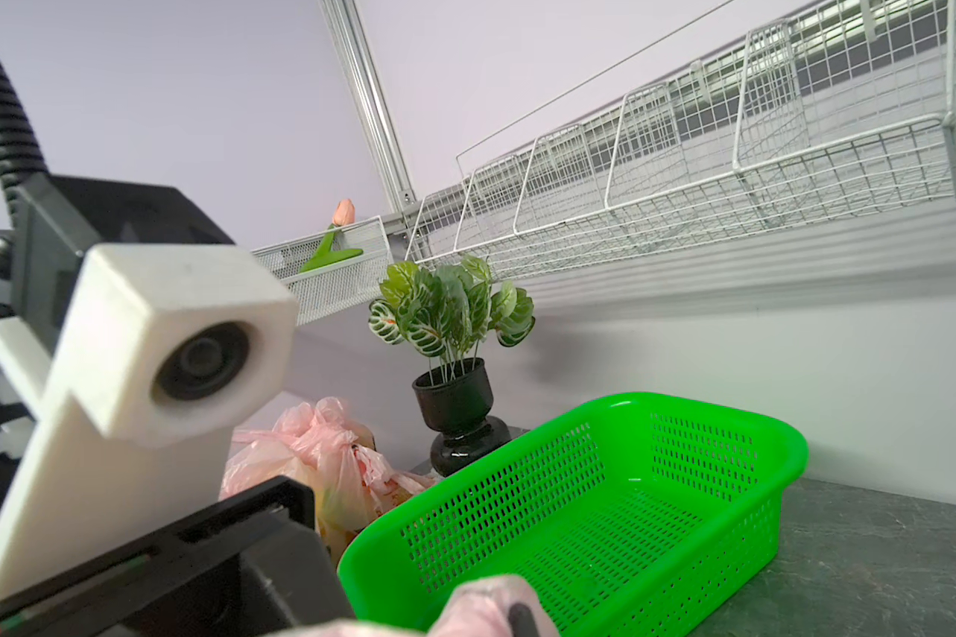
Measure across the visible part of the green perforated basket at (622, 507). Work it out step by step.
Physical size ≈ 32.5 cm
Opposite edges: (411, 501), (779, 530)
Size in pixels = √((779 − 411)² + (530 − 501)²) = 369 px
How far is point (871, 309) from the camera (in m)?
0.442
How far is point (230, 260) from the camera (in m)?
0.090
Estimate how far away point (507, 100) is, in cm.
64.5
